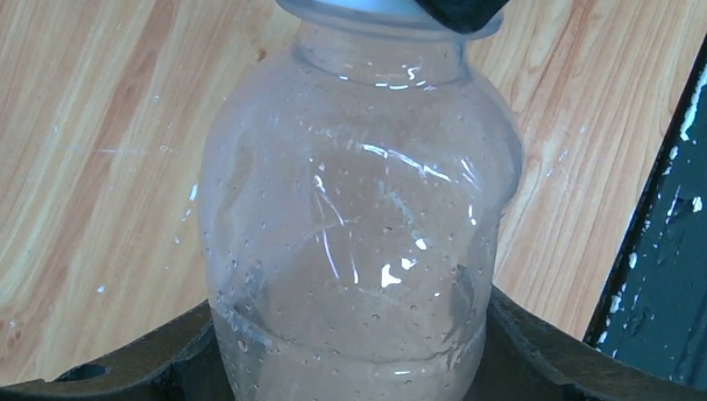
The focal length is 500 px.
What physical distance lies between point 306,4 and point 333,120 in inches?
0.71

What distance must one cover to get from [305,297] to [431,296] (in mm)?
20

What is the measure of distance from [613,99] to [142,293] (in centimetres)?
26.1

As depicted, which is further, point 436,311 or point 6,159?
point 6,159

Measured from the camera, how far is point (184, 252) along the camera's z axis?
26.1 centimetres

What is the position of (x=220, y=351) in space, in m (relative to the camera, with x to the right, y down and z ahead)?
(-0.026, 0.029, 0.097)

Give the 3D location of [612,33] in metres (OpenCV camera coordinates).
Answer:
(0.133, -0.086, 0.256)

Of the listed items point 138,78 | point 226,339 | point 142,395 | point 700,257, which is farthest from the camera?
point 138,78

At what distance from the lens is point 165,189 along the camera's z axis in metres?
0.265

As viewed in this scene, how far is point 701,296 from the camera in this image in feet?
0.793

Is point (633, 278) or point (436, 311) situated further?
point (633, 278)

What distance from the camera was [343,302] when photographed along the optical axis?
0.078 metres

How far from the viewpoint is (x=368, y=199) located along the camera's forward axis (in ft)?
0.251

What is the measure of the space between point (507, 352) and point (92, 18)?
280 millimetres

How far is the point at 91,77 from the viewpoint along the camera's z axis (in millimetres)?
272

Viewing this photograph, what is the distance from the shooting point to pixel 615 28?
25.6cm

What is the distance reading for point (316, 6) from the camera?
78 millimetres

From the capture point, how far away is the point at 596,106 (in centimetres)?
25.3

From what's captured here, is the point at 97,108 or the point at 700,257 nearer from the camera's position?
the point at 700,257

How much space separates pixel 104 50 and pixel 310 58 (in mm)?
236

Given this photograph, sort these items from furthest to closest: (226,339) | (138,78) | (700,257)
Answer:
(138,78) > (700,257) > (226,339)

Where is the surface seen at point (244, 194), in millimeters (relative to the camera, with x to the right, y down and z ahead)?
(-18, -1, 82)
